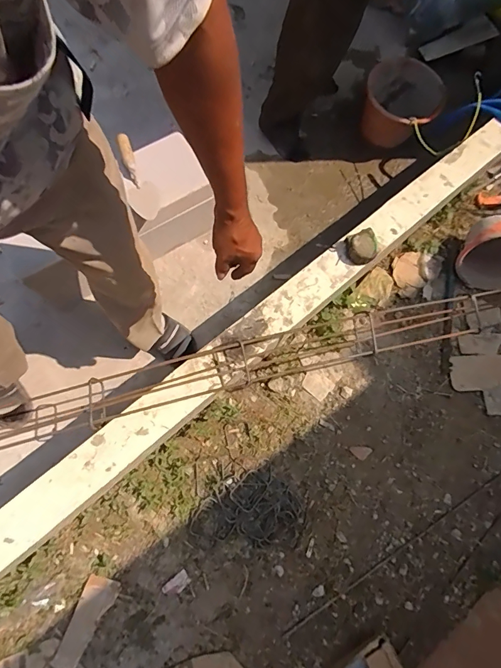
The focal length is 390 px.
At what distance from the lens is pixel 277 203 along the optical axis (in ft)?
4.73

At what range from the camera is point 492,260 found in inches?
50.50

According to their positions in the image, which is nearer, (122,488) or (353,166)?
(122,488)

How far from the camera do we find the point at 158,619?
3.270 feet

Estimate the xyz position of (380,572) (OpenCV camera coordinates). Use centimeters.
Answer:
(35.4, 65.0, 107.3)

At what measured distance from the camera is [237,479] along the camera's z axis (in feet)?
3.64

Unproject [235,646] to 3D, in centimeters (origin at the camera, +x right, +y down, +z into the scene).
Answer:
(-3.9, 79.5, 99.9)

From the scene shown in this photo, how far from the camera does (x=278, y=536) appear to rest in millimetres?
1068

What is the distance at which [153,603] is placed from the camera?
1004 millimetres

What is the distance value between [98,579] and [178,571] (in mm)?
198

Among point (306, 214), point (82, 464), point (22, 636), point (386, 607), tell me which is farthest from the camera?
point (306, 214)

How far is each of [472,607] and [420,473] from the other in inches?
13.90

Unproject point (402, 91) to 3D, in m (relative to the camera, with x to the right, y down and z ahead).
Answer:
(0.537, -0.853, 1.386)

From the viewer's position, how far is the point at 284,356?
1.22 m

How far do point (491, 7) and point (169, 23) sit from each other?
187.1 centimetres

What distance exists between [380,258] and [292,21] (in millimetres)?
755

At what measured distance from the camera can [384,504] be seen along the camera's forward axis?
113.9 cm

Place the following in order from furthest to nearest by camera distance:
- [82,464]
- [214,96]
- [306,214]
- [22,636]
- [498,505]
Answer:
1. [306,214]
2. [498,505]
3. [22,636]
4. [82,464]
5. [214,96]

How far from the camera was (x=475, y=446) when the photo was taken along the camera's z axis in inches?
47.62

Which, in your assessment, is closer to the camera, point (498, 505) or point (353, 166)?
point (498, 505)

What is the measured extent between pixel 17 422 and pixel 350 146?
1.49 meters

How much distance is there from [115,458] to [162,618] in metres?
0.50

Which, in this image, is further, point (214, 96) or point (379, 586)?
point (379, 586)
